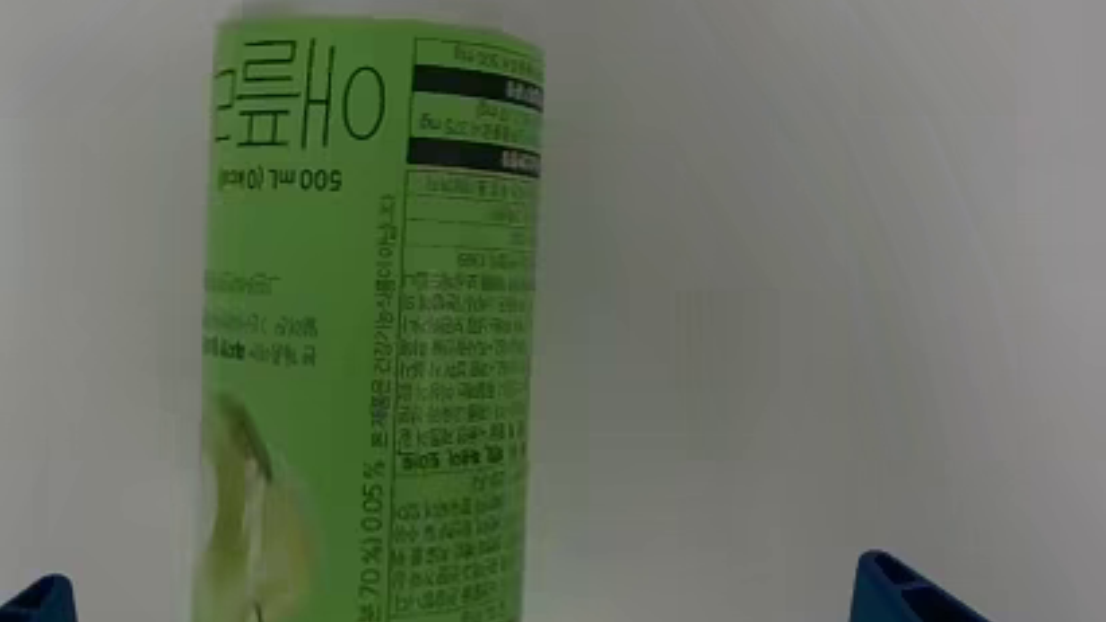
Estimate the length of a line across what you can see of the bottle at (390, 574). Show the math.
Real size ≈ 5.8 cm
Edge pixels: (198, 567), (523, 580)
Size in pixels = √((523 − 198)² + (580 − 567)²) = 325 px
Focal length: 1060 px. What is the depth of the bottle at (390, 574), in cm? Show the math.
Depth = focal length × real size ÷ size in pixels = 1060 × 5.8 ÷ 325 = 18.9 cm
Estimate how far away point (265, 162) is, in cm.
17.9
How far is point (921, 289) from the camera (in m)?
0.23
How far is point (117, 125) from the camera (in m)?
0.24
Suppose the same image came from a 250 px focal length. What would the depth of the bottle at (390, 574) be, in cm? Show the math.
Depth = focal length × real size ÷ size in pixels = 250 × 5.8 ÷ 325 = 4.5 cm
